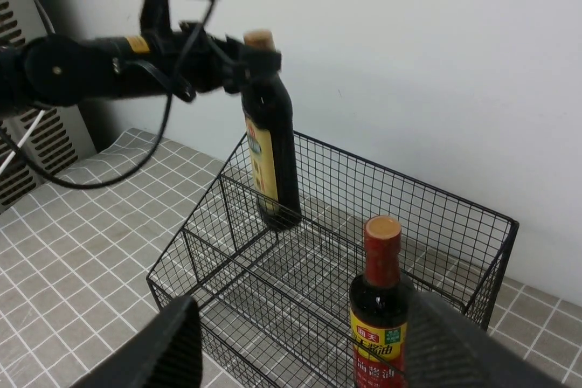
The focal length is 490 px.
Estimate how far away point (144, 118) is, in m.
1.216
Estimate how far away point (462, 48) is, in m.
0.579
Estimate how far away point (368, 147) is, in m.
0.776
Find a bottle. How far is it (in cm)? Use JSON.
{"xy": [267, 105], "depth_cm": 54.9}
